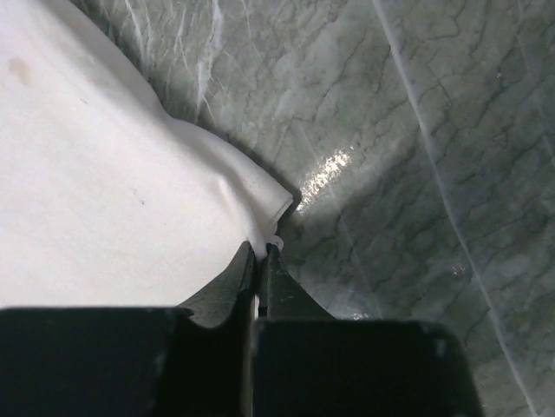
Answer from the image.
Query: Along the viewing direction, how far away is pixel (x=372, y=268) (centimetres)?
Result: 14.0 centimetres
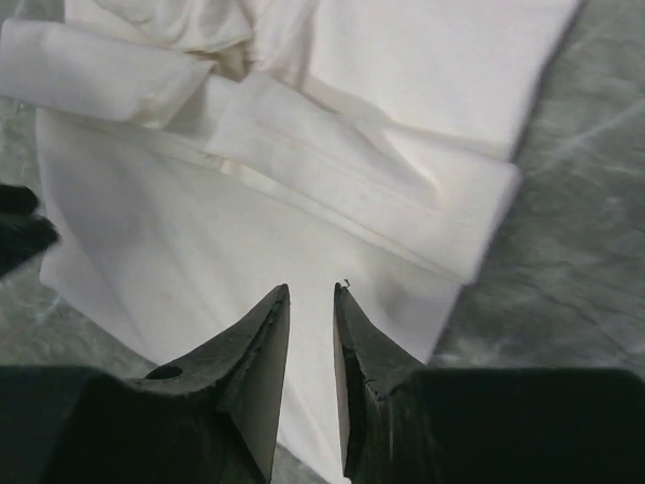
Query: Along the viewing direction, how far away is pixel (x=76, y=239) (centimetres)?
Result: 26.9 centimetres
